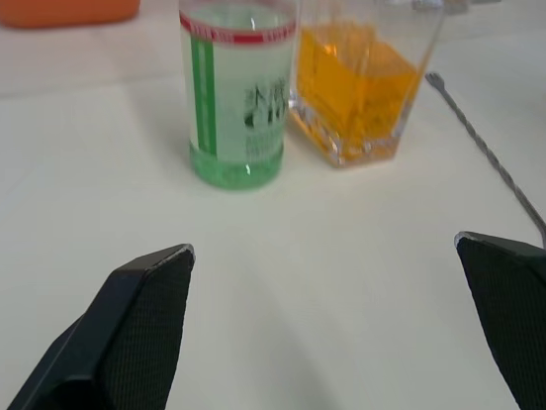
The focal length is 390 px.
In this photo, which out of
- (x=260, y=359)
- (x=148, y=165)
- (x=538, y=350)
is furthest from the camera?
(x=148, y=165)

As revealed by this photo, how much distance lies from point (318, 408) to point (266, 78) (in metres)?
0.162

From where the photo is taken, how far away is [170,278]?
8.5 centimetres

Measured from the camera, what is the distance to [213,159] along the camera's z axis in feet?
0.799

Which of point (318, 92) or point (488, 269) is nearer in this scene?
point (488, 269)

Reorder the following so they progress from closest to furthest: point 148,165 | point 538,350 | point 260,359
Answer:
point 538,350
point 260,359
point 148,165

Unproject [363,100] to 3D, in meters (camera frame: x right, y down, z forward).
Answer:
(0.057, -0.065, 0.244)

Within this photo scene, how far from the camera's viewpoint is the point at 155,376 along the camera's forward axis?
0.073 metres

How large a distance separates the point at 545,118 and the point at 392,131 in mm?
205

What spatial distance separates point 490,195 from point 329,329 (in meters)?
0.171

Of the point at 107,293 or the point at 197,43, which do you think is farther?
the point at 197,43

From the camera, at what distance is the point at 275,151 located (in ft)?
0.827

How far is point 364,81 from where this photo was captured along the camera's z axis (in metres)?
0.235

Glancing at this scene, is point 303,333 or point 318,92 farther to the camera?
point 318,92

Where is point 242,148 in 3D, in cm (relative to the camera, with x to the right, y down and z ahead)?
(-1.8, -3.4, 23.5)

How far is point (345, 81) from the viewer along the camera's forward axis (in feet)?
0.801

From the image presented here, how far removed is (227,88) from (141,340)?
6.46 inches

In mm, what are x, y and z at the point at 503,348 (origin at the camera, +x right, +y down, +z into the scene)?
(49, 30, 79)

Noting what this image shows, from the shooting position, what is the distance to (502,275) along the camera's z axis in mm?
79

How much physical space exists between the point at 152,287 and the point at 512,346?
0.237ft

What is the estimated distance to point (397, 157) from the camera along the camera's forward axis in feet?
0.999

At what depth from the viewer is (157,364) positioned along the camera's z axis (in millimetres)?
74
